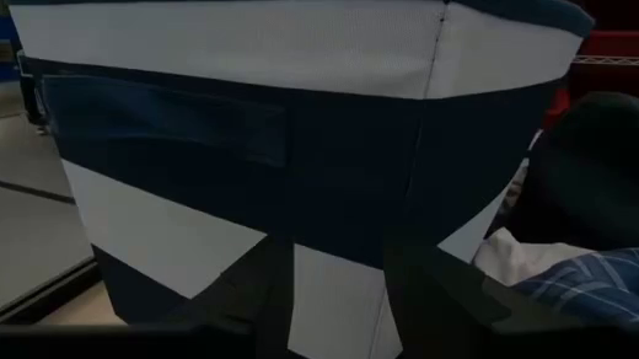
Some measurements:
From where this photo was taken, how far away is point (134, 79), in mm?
138 millimetres
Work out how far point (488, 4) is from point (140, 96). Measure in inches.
4.5 inches
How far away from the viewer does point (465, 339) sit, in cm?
6.6 centimetres
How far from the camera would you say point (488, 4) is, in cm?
9.5 centimetres
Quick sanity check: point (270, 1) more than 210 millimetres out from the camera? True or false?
false
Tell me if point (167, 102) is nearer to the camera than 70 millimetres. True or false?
false
